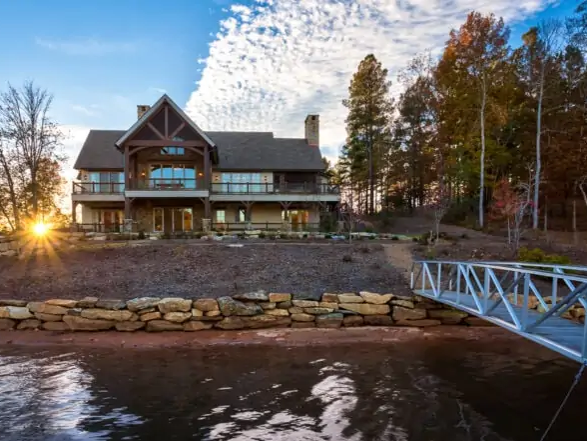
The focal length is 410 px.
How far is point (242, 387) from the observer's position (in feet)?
21.5

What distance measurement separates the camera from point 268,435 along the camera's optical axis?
5051 millimetres

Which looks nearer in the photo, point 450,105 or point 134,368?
point 134,368

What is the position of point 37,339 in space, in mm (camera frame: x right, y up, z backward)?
(-5787, -2683, -9289)

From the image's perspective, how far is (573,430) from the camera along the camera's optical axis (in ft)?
17.0

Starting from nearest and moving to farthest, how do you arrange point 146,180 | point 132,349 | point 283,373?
1. point 283,373
2. point 132,349
3. point 146,180

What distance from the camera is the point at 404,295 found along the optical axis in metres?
11.0

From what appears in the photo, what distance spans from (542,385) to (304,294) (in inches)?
222

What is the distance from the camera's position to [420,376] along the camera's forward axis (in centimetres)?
698

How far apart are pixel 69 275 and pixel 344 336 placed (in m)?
8.91

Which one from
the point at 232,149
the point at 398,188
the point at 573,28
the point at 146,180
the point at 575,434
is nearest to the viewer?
the point at 575,434

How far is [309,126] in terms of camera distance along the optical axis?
31.9m

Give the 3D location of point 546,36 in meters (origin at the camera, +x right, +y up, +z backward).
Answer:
(14.76, 10.72, -24.36)

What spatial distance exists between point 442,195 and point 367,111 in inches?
707

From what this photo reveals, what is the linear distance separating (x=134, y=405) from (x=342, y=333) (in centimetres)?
512

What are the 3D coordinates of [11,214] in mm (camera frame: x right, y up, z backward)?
(-17864, 381, -26016)

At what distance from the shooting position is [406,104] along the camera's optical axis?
1395 inches

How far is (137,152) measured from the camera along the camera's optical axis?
25787mm

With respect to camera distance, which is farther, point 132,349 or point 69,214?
point 69,214

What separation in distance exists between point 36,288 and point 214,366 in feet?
24.2

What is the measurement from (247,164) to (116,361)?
2134 centimetres

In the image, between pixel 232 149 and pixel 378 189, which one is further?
pixel 378 189

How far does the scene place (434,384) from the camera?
664 cm
